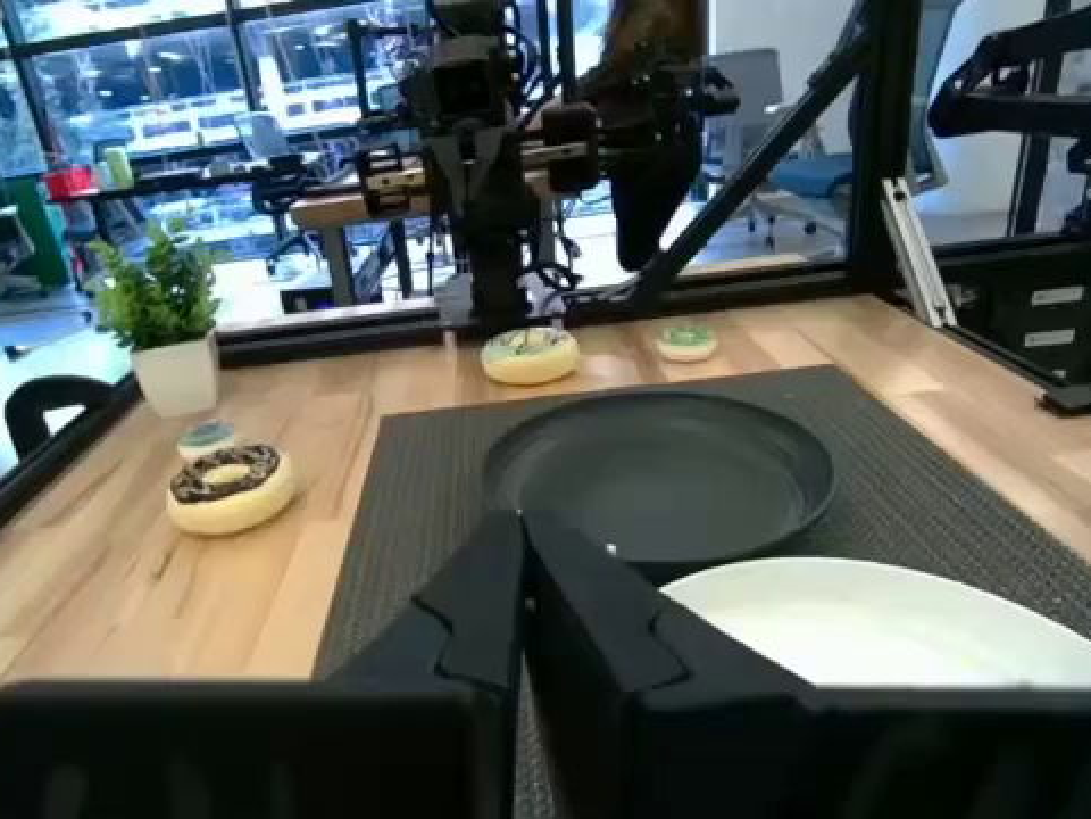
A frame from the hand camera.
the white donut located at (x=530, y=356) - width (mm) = 81
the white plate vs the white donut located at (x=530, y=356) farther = white donut
